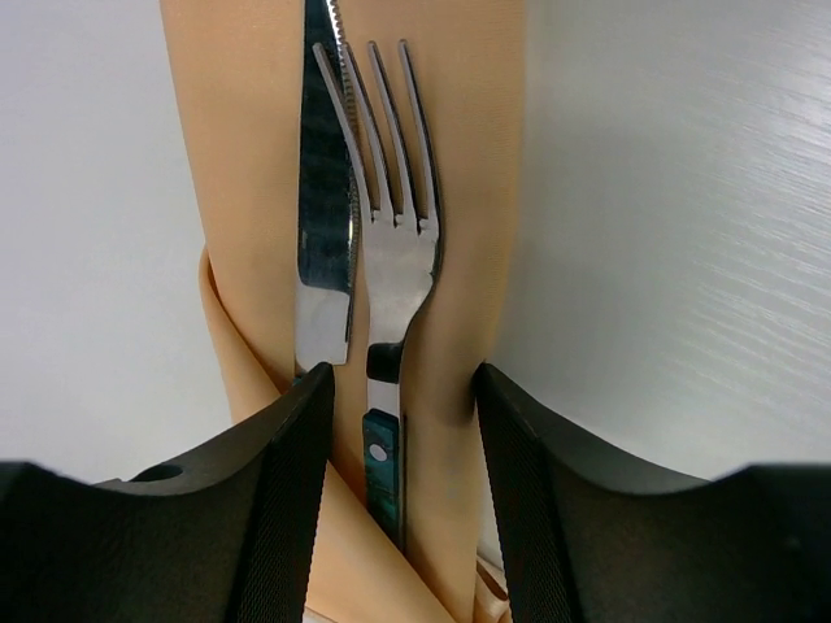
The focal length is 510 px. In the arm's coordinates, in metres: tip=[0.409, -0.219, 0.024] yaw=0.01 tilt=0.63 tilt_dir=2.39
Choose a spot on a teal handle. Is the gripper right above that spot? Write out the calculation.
Teal handle: pixel (382, 427)
Going straight down, the gripper lands at: (405, 376)
Gap right in the image ≈ -0.002 m
Gap up in the image ≈ -0.013 m
Image right, in the arm's axes = (cos(yaw), sin(yaw)) = (cos(0.01), sin(0.01)) = (1.000, 0.010)
Image up, in the arm's axes = (-sin(yaw), cos(yaw)) = (-0.010, 1.000)
Move = gap right × image right + gap up × image up = -0.002 × (1.000, 0.010) + (-0.013) × (-0.010, 1.000) = (-0.002, -0.013) m
Goal = tip + move = (0.409, -0.219) + (-0.002, -0.013) = (0.407, -0.232) m
Distance to move = √((-0.002)² + (-0.013)²) = 0.013 m
Lined up (within 0.02 m)? 0.013 < 0.02, so yes
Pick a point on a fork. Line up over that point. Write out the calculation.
Fork: pixel (399, 236)
Going straight down, the gripper lands at: (405, 376)
Gap right in the image ≈ -0.001 m
Gap up in the image ≈ 0.043 m
Image right, in the arm's axes = (cos(yaw), sin(yaw)) = (cos(0.01), sin(0.01)) = (1.000, 0.010)
Image up, in the arm's axes = (-sin(yaw), cos(yaw)) = (-0.010, 1.000)
Move = gap right × image right + gap up × image up = -0.001 × (1.000, 0.010) + 0.043 × (-0.010, 1.000) = (-0.001, 0.043) m
Goal = tip + move = (0.409, -0.219) + (-0.001, 0.043) = (0.408, -0.176) m
Distance to move = √((-0.001)² + 0.043²) = 0.043 m
Lined up already (within 0.02 m)? 0.043 ≥ 0.02, so no
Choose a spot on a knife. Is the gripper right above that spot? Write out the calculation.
Knife: pixel (327, 200)
Going straight down, the gripper lands at: (405, 376)
Gap right in the image ≈ -0.022 m
Gap up in the image ≈ 0.049 m
Image right, in the arm's axes = (cos(yaw), sin(yaw)) = (cos(0.01), sin(0.01)) = (1.000, 0.010)
Image up, in the arm's axes = (-sin(yaw), cos(yaw)) = (-0.010, 1.000)
Move = gap right × image right + gap up × image up = -0.022 × (1.000, 0.010) + 0.049 × (-0.010, 1.000) = (-0.022, 0.049) m
Goal = tip + move = (0.409, -0.219) + (-0.022, 0.049) = (0.387, -0.170) m
Distance to move = √((-0.022)² + 0.049²) = 0.054 m
Lined up (within 0.02 m)? 0.054 ≥ 0.02, so no
